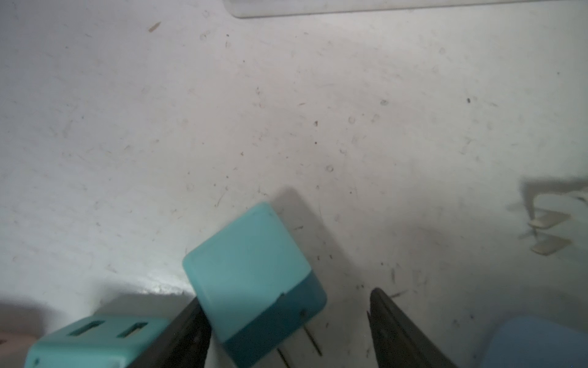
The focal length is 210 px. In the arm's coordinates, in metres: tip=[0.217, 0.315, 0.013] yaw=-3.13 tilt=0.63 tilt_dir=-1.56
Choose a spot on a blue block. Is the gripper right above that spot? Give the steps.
Blue block: at (260, 293)
Spot straight below the gripper: (290, 298)
Gap right in the picture ≈ -0.011 m
Gap up in the picture ≈ 0.008 m
Picture right, in the arm's axes = (cos(yaw), sin(yaw)) = (cos(-3.13), sin(-3.13)) = (-1.000, -0.012)
Picture up, in the arm's axes = (-sin(yaw), cos(yaw)) = (0.012, -1.000)
Move = gap right × picture right + gap up × picture up = -0.011 × (-1.000, -0.012) + 0.008 × (0.012, -1.000) = (0.011, -0.008) m
New position = tip + move = (0.217, 0.315) + (0.011, -0.008) = (0.228, 0.307) m
Distance to move = √(0.011² + (-0.008)²) = 0.014 m
Lined up (within 0.02 m)? 0.014 < 0.02, so yes
